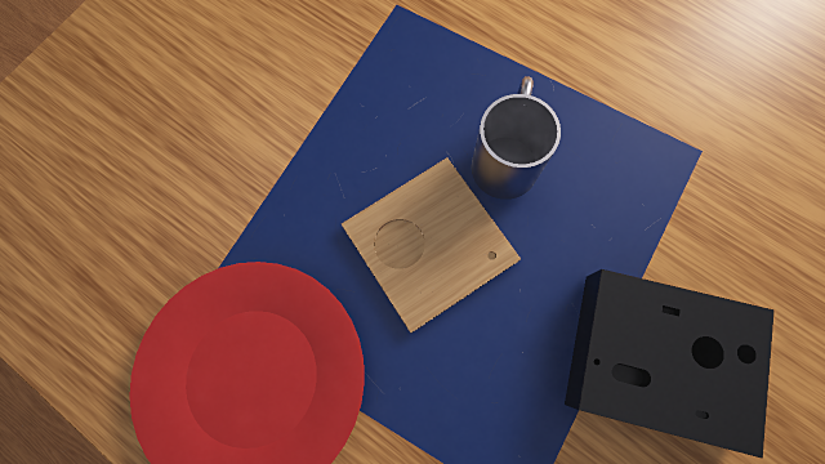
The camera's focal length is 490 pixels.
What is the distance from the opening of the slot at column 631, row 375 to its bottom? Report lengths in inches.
0.6
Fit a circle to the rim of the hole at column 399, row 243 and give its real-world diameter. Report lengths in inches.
2.0
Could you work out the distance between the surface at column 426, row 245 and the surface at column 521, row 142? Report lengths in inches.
5.8
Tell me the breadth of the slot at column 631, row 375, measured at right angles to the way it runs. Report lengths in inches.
0.6
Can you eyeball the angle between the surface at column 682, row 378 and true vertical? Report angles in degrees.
90
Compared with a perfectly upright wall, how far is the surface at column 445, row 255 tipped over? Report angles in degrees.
90
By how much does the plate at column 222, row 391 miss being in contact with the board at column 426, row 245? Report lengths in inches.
1.6
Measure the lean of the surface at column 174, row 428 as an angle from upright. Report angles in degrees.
75
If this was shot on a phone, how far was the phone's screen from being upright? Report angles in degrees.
76
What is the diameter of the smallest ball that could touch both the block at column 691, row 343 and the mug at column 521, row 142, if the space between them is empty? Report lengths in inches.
4.0
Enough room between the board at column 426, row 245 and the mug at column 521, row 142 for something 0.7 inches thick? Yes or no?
no
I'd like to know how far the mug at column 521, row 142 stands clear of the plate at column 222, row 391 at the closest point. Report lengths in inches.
7.1
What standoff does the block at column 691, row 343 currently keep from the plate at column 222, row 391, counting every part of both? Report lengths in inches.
7.2
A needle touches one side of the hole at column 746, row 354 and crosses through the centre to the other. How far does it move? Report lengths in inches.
0.6
